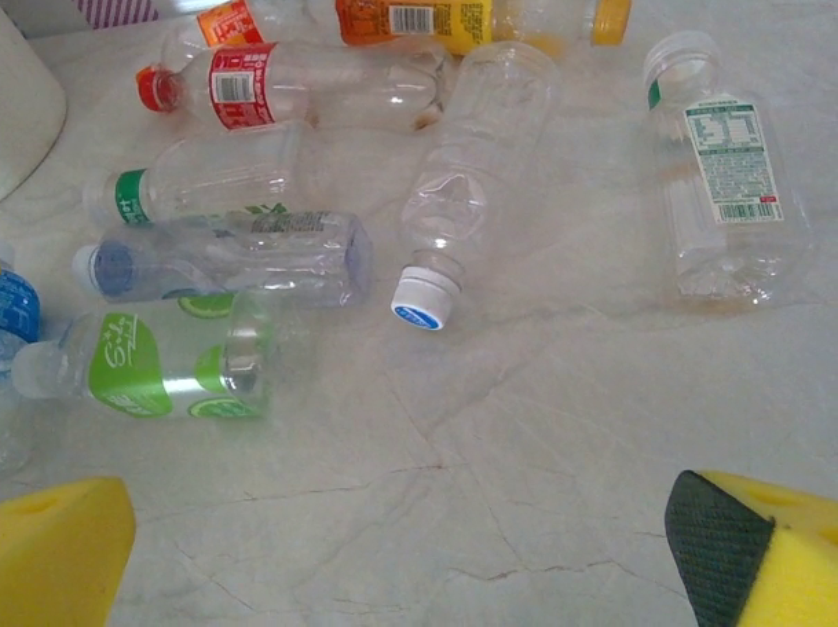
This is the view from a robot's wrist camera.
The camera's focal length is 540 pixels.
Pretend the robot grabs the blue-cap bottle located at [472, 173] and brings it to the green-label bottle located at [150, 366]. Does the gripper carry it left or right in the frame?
left
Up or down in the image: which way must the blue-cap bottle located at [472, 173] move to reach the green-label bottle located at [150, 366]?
down
